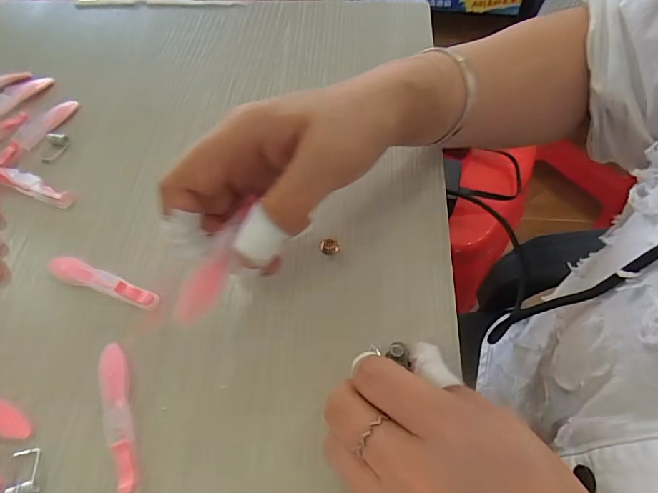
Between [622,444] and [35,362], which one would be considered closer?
[622,444]

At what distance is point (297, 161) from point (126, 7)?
35.6 centimetres

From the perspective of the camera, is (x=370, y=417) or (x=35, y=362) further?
(x=35, y=362)

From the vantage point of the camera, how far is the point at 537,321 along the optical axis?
34.4 centimetres

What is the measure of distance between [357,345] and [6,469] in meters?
0.183

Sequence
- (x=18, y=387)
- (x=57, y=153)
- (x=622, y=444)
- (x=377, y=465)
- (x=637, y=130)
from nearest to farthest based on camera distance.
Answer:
(x=377, y=465)
(x=622, y=444)
(x=18, y=387)
(x=637, y=130)
(x=57, y=153)

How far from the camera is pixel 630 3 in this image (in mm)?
263

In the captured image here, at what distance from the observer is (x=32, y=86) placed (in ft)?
1.168

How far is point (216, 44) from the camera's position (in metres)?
0.409

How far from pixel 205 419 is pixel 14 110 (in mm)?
291

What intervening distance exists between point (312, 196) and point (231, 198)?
0.141 ft

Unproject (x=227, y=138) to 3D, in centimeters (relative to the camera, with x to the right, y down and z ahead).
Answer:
(-4.1, -4.4, 17.9)

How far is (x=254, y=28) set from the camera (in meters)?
0.402

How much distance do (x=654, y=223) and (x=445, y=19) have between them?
4.569 feet

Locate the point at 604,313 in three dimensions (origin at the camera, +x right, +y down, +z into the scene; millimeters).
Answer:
(130, 32, 208)

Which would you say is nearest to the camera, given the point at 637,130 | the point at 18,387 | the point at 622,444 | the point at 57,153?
the point at 622,444

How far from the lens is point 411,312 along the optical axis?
25.6cm

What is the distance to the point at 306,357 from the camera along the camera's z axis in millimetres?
242

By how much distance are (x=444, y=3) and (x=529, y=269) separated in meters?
1.317

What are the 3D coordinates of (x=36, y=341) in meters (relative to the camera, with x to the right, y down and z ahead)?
(-0.167, 0.054, 0.252)

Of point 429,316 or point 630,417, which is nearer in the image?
point 630,417

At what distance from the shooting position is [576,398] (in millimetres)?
226

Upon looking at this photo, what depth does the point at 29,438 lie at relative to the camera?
8.82 inches
